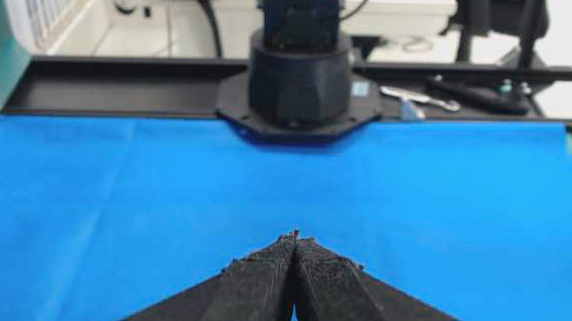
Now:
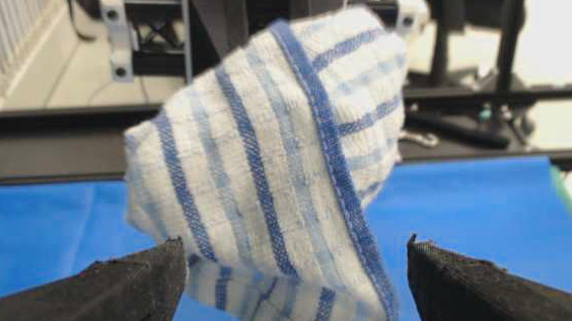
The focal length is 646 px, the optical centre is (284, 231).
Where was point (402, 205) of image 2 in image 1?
[422, 155]
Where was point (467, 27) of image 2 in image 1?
[490, 31]
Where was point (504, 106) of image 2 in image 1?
[524, 83]
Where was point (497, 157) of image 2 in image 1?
[515, 121]
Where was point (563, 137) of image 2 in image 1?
out of view
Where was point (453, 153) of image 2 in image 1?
[474, 116]
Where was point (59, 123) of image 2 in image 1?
[102, 69]
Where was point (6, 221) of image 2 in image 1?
[52, 144]
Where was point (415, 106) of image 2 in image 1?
[439, 77]
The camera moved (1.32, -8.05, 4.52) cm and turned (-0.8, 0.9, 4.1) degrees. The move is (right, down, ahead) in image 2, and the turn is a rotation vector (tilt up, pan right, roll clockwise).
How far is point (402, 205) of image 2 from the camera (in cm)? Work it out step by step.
Match in image 1: (422, 155)
Lens distortion: small
With the camera's turn undone = (422, 155) rotated by (0.8, -0.9, -4.1) degrees = (406, 137)
Parallax in y = 137 - 205 = -68 px
Pixels from centre = 137 - 231 = -94 px
Depth = (focal length * move down - pixels from centre * move ahead) / parallax = (646 * (-8.05) - (-94) * 4.52) / (-68) = (-5200.3 - (-424.88)) / (-68) = -4775.42 / (-68) = 70.2 cm
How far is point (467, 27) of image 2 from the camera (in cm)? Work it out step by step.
Match in image 1: (490, 31)
Lens distortion: small
With the camera's turn undone = (490, 31) rotated by (0.8, -0.9, -4.1) degrees = (465, 8)
Parallax in y = 8 - 27 = -19 px
Pixels from centre = 8 - 231 = -223 px
Depth = (focal length * move down - pixels from centre * move ahead) / parallax = (646 * (-8.05) - (-223) * 4.52) / (-19) = (-5200.3 - (-1007.96)) / (-19) = -4192.34 / (-19) = 220.6 cm
